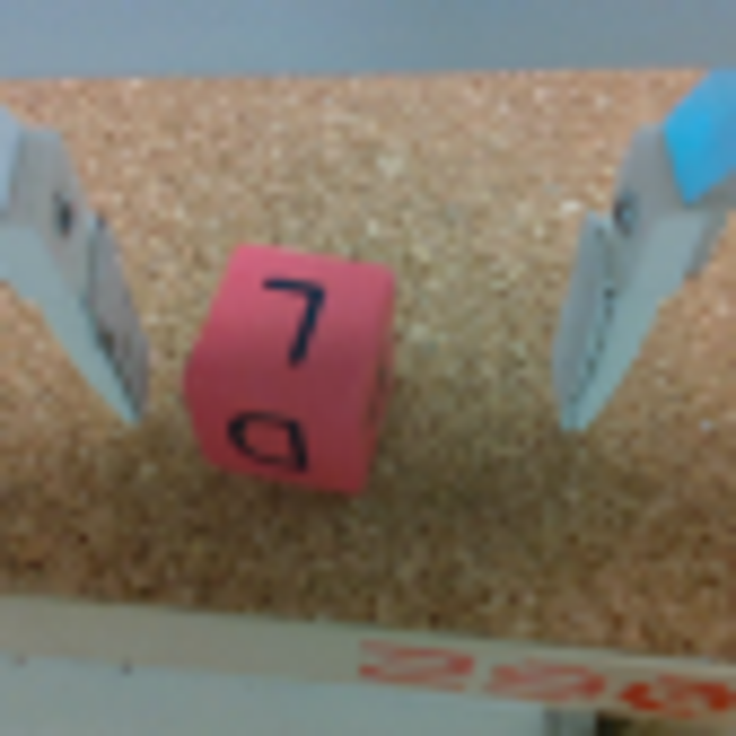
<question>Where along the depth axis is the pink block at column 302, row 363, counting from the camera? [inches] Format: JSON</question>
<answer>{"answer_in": 7.0}</answer>
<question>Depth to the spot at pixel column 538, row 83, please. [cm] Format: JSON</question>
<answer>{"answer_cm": 28.6}</answer>
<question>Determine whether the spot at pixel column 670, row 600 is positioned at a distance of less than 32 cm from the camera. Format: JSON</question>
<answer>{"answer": true}</answer>
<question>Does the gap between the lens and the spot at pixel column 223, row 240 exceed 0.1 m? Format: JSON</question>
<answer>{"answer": true}</answer>
